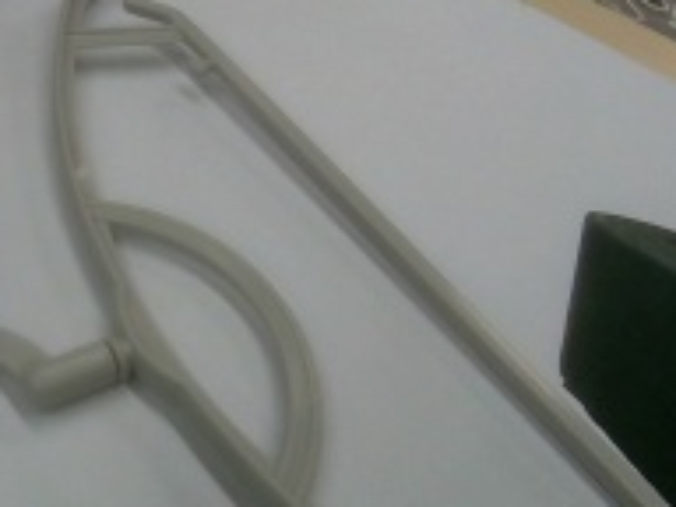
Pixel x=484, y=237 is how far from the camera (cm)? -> 29.6
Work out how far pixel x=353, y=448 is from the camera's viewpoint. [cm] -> 21.9
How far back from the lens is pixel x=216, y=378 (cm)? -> 22.4
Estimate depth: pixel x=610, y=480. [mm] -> 229
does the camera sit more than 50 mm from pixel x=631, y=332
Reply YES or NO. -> YES
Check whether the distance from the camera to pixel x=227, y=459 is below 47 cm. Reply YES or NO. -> YES
